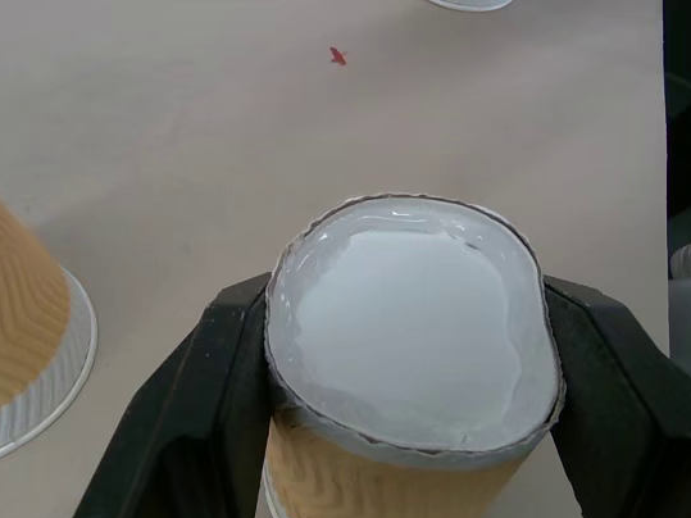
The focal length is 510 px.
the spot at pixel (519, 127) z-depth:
23.6 centimetres
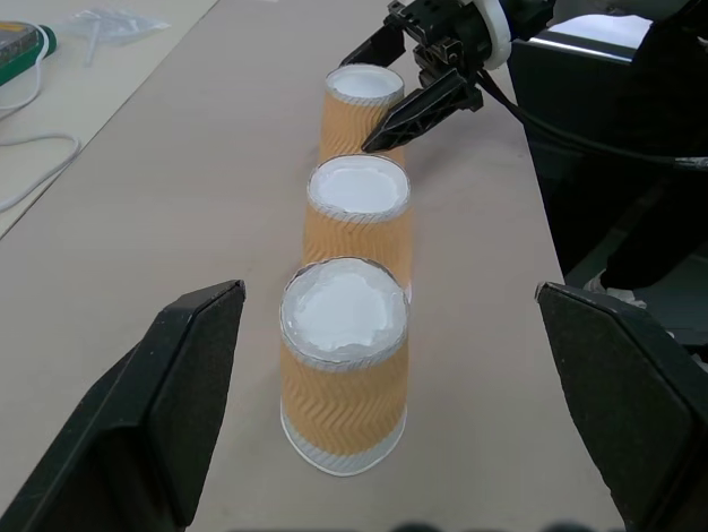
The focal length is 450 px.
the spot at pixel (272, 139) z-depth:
39.8 centimetres
